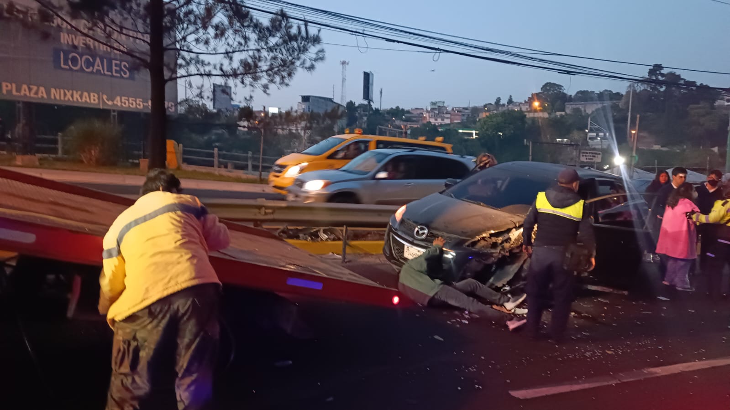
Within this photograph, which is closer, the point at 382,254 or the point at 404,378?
the point at 404,378

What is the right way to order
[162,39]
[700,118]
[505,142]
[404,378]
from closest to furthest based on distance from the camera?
[404,378]
[162,39]
[505,142]
[700,118]

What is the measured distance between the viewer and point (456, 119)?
68812mm

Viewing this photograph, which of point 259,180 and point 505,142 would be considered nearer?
point 259,180

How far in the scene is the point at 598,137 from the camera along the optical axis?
47688mm

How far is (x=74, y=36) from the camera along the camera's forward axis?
18531mm

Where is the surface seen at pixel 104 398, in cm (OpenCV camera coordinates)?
(-161, 119, 360)

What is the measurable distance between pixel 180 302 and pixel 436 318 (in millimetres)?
3449

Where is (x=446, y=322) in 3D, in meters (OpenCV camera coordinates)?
(0.81, 1.17, 5.79)

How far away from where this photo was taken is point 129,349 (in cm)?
302

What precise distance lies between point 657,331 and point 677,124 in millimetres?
43768

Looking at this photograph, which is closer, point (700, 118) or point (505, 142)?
point (505, 142)

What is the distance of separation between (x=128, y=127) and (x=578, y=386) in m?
27.9

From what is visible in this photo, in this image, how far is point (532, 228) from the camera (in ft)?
18.4

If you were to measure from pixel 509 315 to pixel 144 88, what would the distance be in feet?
78.3

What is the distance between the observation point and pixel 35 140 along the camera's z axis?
2436cm

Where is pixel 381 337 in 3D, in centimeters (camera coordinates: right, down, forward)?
(15, 121, 529)

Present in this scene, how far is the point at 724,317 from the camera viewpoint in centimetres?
680

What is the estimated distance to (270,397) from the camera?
12.8 ft

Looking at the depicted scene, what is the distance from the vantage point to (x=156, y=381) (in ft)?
10.0

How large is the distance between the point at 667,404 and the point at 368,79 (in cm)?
3971

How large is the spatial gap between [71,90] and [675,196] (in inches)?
936

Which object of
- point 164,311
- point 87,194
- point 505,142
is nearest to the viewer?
point 164,311
